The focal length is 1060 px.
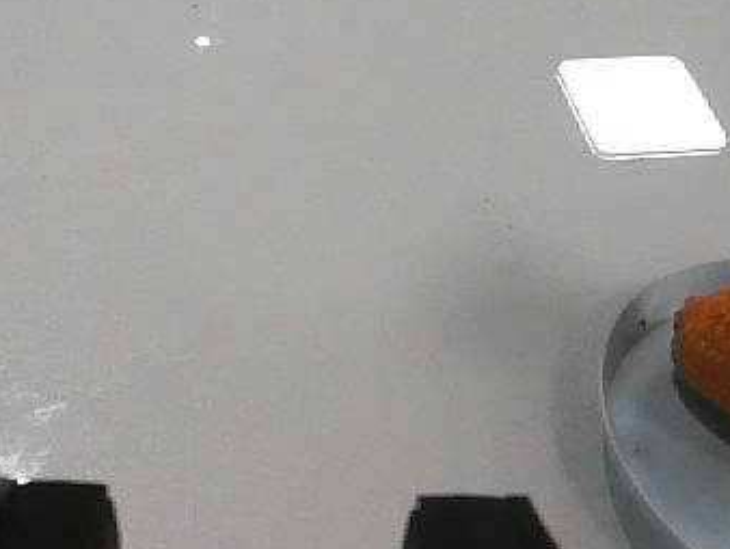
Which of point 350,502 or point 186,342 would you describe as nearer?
point 350,502

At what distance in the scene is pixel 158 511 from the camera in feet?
1.299

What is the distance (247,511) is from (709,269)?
25.2cm

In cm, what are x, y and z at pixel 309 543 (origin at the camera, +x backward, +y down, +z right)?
(-39.8, 10.2, -2.1)

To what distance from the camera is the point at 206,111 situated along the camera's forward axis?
21.79 inches

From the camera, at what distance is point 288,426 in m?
0.431

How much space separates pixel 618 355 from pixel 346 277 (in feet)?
0.410

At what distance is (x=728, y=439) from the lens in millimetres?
462

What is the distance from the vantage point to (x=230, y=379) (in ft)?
1.449

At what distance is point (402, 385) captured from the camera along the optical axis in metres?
0.454

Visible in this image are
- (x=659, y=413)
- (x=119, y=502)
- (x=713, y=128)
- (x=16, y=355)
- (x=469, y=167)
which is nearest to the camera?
(x=119, y=502)

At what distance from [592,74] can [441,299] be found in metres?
0.202

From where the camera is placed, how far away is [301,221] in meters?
0.510

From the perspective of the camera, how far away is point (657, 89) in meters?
0.619

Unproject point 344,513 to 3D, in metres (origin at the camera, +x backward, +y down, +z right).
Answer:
(-0.409, 0.093, -0.008)

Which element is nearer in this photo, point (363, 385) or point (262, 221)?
point (363, 385)

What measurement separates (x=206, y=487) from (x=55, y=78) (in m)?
0.257

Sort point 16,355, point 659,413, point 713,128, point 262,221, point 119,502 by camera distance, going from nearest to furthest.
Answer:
point 119,502
point 16,355
point 659,413
point 262,221
point 713,128

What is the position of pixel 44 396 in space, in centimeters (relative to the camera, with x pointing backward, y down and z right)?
(-42.2, 5.0, -13.1)

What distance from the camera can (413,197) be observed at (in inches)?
20.93

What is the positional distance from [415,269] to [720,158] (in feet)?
0.636

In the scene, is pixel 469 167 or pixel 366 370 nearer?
pixel 366 370

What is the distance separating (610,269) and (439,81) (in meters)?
0.151
